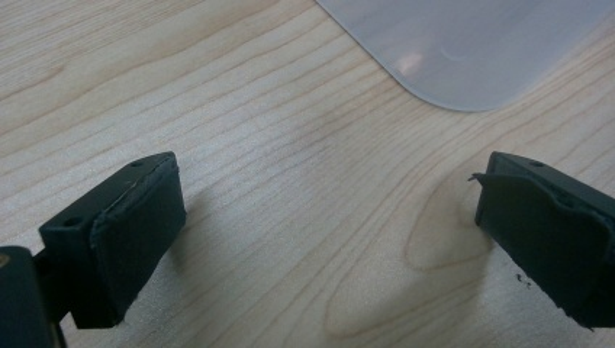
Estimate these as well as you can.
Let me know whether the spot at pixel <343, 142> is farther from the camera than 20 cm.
no
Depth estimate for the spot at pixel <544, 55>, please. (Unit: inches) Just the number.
4.9
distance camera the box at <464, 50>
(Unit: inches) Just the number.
4.9
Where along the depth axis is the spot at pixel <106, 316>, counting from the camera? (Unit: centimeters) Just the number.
6.1
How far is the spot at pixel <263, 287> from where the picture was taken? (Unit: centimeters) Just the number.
9.1
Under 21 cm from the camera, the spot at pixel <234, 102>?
yes
